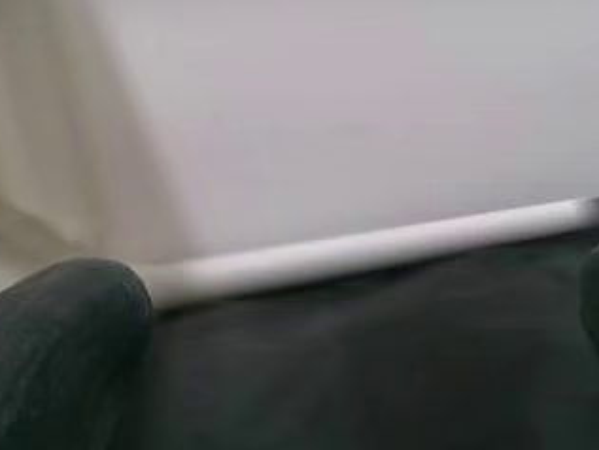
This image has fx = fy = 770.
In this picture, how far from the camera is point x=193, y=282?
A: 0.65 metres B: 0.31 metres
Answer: A
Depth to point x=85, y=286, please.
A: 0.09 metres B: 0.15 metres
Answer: A
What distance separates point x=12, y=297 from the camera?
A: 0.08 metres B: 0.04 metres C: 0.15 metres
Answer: A
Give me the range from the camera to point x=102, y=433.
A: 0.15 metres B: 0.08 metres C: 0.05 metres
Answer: B
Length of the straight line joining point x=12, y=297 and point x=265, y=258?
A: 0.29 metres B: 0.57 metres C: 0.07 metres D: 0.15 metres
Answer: B
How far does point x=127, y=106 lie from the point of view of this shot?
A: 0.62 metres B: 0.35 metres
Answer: A
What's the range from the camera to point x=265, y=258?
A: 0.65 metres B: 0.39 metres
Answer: A
